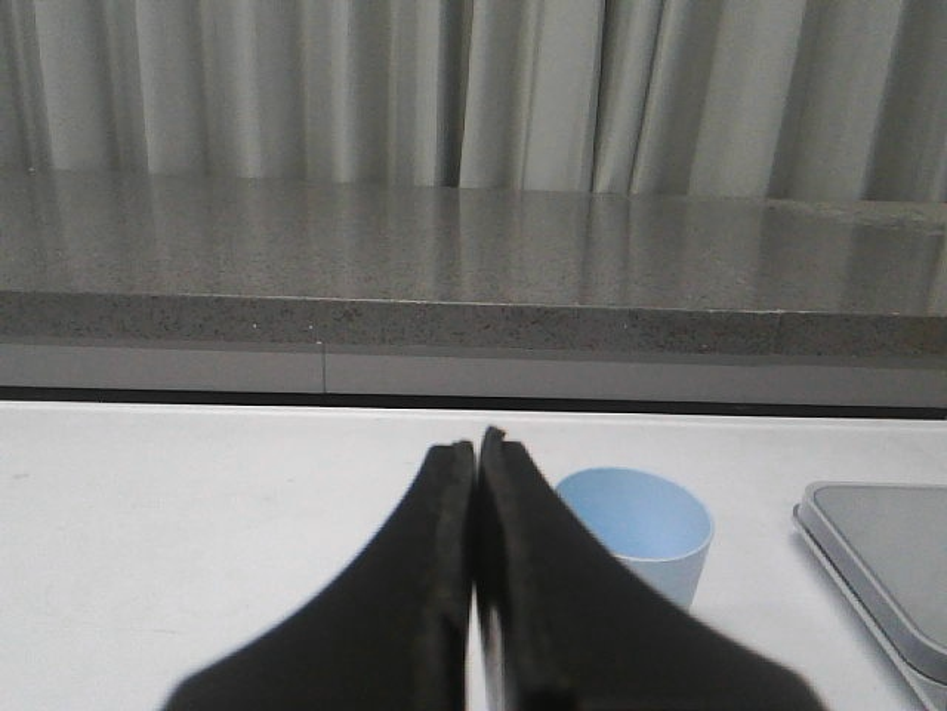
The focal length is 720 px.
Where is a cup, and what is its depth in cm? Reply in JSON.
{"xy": [637, 528], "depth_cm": 38.8}
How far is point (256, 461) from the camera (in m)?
0.526
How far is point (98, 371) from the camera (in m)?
0.604
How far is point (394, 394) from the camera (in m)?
0.623
